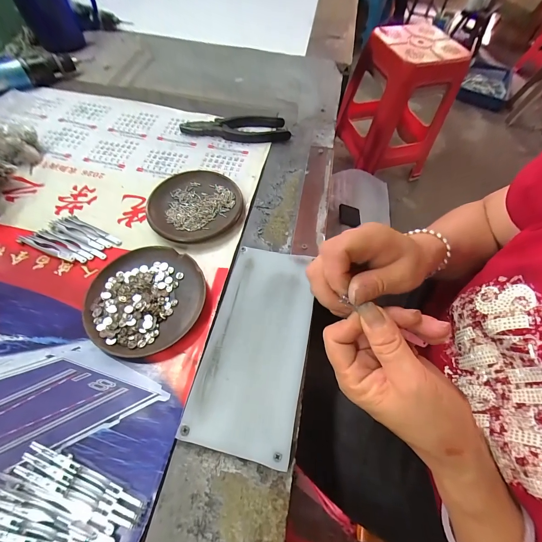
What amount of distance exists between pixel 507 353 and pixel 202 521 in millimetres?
269

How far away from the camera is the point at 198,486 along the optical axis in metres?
0.21

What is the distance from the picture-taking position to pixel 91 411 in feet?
0.77

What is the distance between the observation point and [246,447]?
0.22 metres

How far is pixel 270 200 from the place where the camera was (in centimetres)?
36.4

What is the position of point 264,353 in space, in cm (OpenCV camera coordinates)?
(-0.6, 7.7, 25.5)

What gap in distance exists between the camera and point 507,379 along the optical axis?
0.22 m

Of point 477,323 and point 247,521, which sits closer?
point 247,521

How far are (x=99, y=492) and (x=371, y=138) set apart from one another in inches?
48.92

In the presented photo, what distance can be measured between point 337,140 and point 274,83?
102.2 centimetres

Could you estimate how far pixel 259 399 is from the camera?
23.6 cm

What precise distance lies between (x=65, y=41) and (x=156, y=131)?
0.39 m

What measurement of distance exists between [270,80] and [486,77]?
2077 millimetres

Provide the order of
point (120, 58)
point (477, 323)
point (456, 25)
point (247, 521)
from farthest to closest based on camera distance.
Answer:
point (456, 25)
point (120, 58)
point (477, 323)
point (247, 521)

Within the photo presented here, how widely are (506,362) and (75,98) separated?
691 millimetres

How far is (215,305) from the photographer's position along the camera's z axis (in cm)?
28.5

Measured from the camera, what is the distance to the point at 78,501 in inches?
7.93

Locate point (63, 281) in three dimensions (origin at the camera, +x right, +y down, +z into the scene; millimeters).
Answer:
(-227, 12, 298)

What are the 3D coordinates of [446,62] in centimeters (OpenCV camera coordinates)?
(59.6, -71.1, 92.7)

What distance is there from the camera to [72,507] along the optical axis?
199 mm

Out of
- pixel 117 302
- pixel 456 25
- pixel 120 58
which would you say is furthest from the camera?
pixel 456 25

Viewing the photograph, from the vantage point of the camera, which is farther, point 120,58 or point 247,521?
point 120,58

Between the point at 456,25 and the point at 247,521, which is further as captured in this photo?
the point at 456,25
